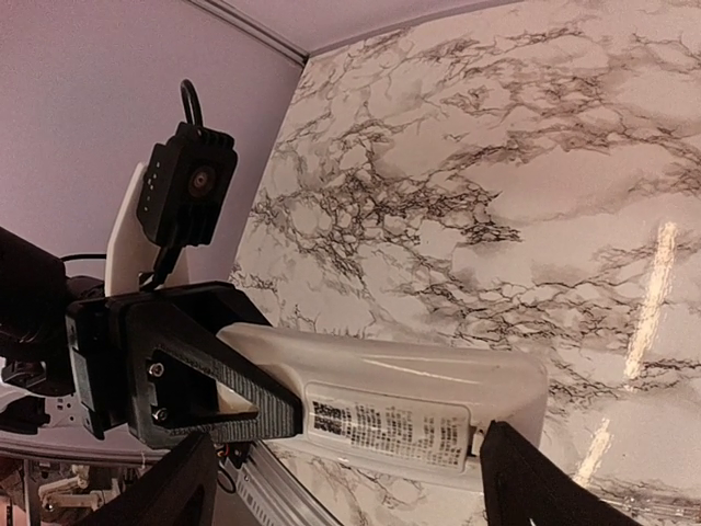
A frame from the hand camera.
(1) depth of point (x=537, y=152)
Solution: Somewhere near 13.2 inches.
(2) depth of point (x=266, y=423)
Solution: Somewhere near 5.0 inches.
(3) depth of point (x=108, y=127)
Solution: Somewhere near 23.4 inches.
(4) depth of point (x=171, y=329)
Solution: Somewhere near 5.3 inches.
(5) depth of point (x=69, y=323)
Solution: Somewhere near 5.3 inches.
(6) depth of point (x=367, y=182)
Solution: Somewhere near 20.0 inches.
